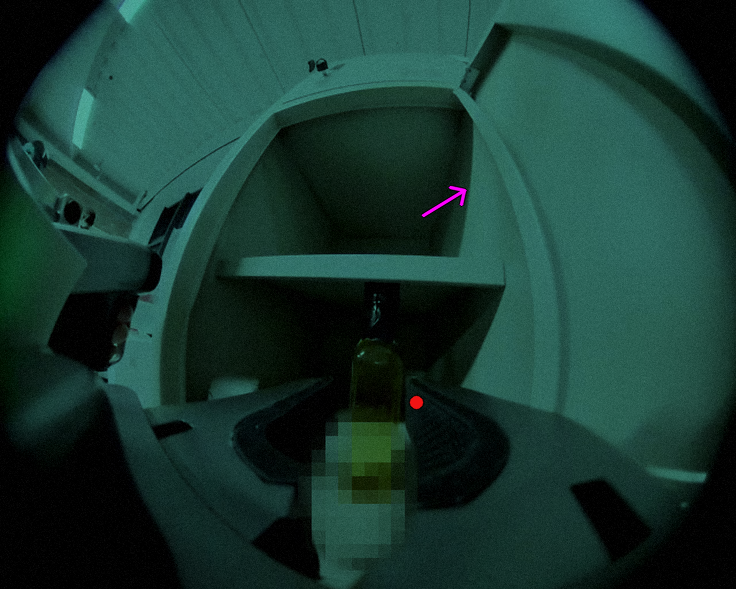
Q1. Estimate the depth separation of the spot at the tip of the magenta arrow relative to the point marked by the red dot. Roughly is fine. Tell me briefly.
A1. Roughly 13 cm farther from the camera.

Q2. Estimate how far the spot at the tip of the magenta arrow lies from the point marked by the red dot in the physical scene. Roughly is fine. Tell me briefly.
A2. About 26 cm apart.

